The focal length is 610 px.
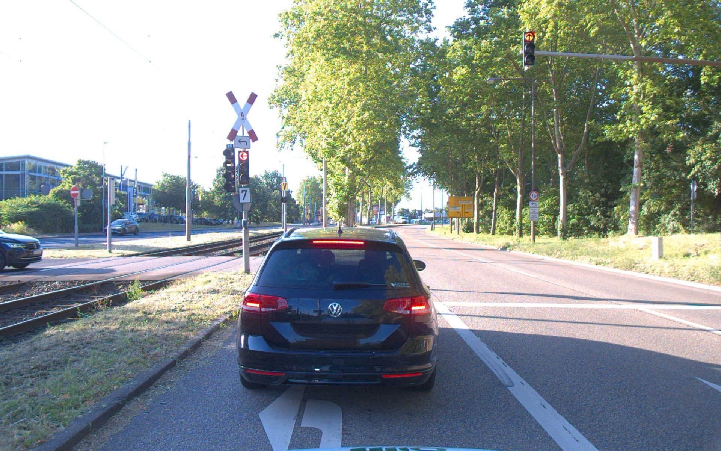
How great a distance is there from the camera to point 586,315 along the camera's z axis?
10.4 m

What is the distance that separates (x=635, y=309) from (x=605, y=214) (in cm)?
4557

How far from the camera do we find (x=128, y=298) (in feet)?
39.8

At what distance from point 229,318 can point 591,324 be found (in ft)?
18.1

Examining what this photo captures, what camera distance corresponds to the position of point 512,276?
18155mm

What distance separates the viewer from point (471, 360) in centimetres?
683

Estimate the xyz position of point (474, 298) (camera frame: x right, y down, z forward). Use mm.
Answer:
(2223, 1510, 12444)

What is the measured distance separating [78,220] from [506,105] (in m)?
49.3

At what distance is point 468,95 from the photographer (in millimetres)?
48304

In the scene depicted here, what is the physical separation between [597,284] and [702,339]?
792 centimetres

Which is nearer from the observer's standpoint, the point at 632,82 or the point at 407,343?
the point at 407,343

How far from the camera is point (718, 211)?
36.2 metres

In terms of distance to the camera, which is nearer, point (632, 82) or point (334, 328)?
point (334, 328)

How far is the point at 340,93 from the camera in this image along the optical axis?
36.7 meters

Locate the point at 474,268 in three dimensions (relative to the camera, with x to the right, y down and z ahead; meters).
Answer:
(3.80, 1.55, 21.31)

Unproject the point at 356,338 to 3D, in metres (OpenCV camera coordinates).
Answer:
(-0.08, 0.86, 4.73)

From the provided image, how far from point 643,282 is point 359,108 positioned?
2087cm

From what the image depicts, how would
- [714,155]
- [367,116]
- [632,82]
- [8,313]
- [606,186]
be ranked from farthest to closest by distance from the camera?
[606,186] → [367,116] → [632,82] → [714,155] → [8,313]

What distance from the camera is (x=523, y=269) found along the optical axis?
833 inches

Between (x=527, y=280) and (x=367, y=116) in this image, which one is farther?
(x=367, y=116)

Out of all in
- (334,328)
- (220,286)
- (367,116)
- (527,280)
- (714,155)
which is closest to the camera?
(334,328)

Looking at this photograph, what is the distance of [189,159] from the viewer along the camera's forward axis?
139ft

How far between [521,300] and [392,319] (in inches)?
322
